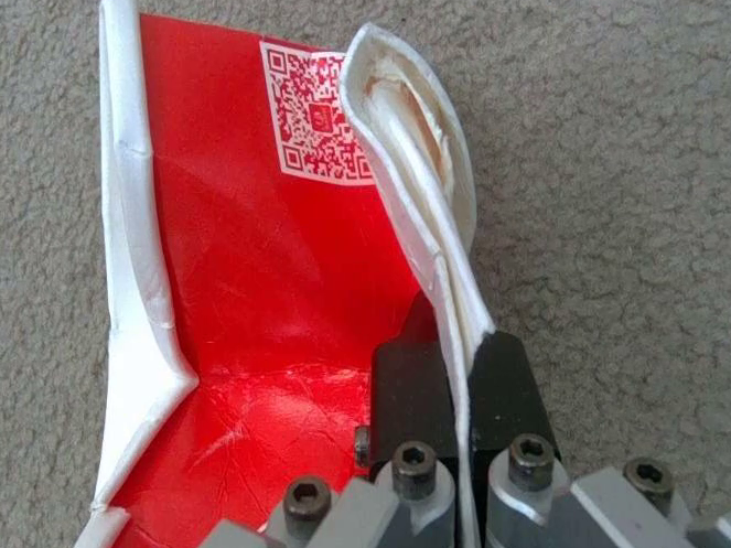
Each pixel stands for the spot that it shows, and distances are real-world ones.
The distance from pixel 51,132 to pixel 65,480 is 8.0cm.
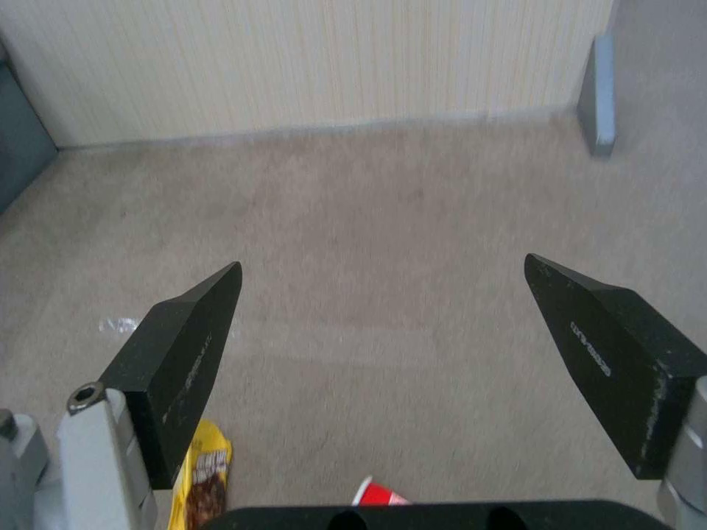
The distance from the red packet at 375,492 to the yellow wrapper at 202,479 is 18.3cm.
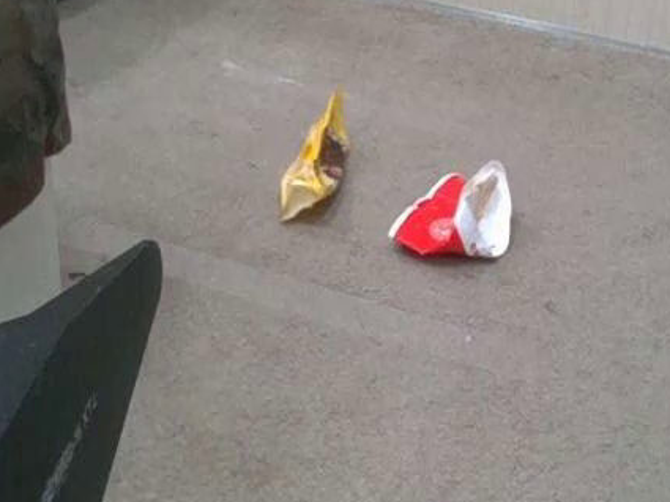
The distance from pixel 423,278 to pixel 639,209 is 31.9cm.
